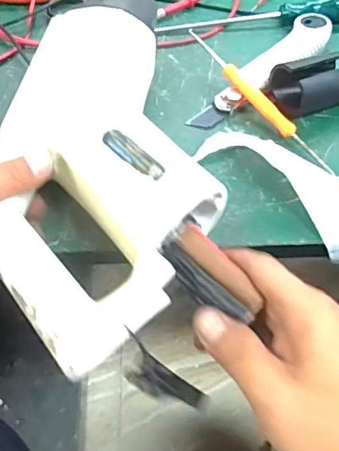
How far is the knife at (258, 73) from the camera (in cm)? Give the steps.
Edges: (201, 128), (326, 16)
Physical size across the view ≈ 14.5 cm
Size in pixels = √((326 - 201)² + (128 - 16)²) = 168 px
Focal length ≈ 490 px
Distance from the camera = focal length · physical size / size in pixels = 490 · 14.5 / 168 = 42.3 cm
